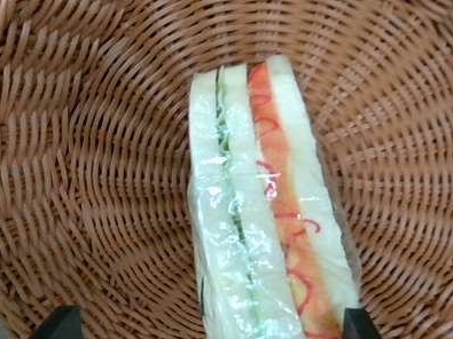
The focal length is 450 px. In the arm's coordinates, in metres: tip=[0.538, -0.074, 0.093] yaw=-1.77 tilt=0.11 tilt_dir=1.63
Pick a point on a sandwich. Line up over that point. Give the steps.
Sandwich: at (263, 257)
Spot straight below the gripper: (215, 313)
Error right in the image ≈ 0.017 m
Error up in the image ≈ 0.022 m
Image right, in the arm's axes = (cos(yaw), sin(yaw)) = (cos(-1.77), sin(-1.77)) = (-0.198, -0.980)
Image up, in the arm's axes = (-sin(yaw), cos(yaw)) = (0.980, -0.198)
Move = error right × image right + error up × image up = 0.017 × (-0.198, -0.980) + 0.022 × (0.980, -0.198) = (0.018, -0.021) m
New position = tip + move = (0.538, -0.074) + (0.018, -0.021) = (0.556, -0.095) m
Distance to move = √(0.018² + (-0.021)²) = 0.028 m
Already lined up (within 0.02 m)? 0.028 ≥ 0.02, so no
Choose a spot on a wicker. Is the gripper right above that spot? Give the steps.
Wicker: at (85, 119)
Spot straight below the gripper: (215, 313)
Error right in the image ≈ -0.083 m
Error up in the image ≈ 0.065 m
Image right, in the arm's axes = (cos(yaw), sin(yaw)) = (cos(-1.77), sin(-1.77)) = (-0.198, -0.980)
Image up, in the arm's axes = (-sin(yaw), cos(yaw)) = (0.980, -0.198)
Move = error right × image right + error up × image up = -0.083 × (-0.198, -0.980) + 0.065 × (0.980, -0.198) = (0.080, 0.068) m
New position = tip + move = (0.538, -0.074) + (0.080, 0.068) = (0.618, -0.006) m
Distance to move = √(0.080² + 0.068²) = 0.105 m
Lined up (within 0.02 m)? 0.105 ≥ 0.02, so no
